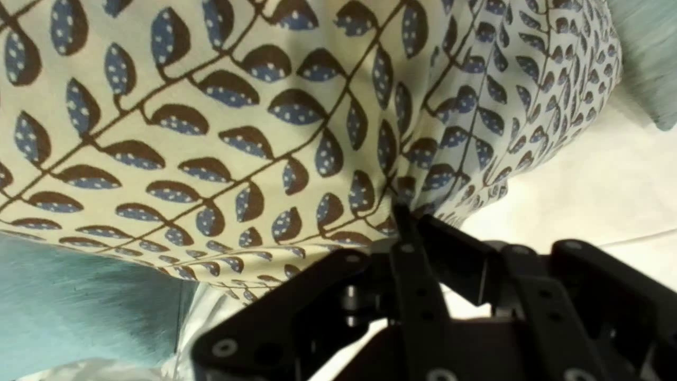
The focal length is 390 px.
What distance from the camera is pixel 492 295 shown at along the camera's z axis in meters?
0.10

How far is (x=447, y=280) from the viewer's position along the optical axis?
0.13m

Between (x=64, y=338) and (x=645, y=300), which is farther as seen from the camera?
(x=64, y=338)

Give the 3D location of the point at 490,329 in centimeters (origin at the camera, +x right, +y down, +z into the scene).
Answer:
(3.5, 3.2, 9.2)

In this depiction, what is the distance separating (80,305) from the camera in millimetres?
446

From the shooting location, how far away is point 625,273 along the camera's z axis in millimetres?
109

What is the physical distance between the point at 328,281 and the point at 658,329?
8.0cm

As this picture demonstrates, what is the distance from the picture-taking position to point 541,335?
0.08 meters

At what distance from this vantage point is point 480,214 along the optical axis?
0.44 meters

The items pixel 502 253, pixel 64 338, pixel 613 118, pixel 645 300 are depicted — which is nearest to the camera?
pixel 645 300

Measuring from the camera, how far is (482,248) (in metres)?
0.12

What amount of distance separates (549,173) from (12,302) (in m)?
0.63

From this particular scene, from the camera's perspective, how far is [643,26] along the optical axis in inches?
14.03

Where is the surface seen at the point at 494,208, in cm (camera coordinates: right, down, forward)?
(17.2, 1.9, 43.7)

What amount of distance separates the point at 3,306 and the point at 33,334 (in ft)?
0.15

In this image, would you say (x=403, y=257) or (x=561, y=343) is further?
(x=403, y=257)

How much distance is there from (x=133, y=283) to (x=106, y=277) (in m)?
0.03

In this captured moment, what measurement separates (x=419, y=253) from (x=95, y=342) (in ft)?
1.56

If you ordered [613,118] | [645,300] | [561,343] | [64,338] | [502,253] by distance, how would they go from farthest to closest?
[64,338] > [613,118] > [502,253] > [645,300] > [561,343]

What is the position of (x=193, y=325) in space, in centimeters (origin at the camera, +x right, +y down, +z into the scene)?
(-20.9, 18.9, 54.9)

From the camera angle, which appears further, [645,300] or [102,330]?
[102,330]

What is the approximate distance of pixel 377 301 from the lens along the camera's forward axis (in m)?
0.12
